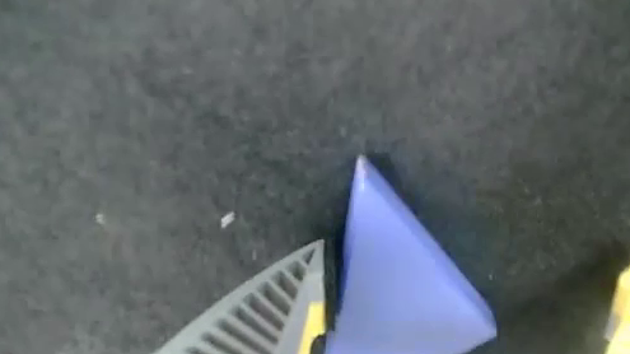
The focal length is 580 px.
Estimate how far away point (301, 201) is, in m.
0.108
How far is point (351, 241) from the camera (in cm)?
10.6
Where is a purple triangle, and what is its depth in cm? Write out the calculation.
Pixel: (413, 315)
Opposite edges: (341, 291), (491, 316)
Apparent span = sqrt((491 - 341)**2 + (316 - 291)**2) = 152 px
True span ~ 3.1 cm
Depth = focal length * true span / apparent span = 580 * 3.1 / 152 = 11.8 cm
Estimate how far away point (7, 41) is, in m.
0.093
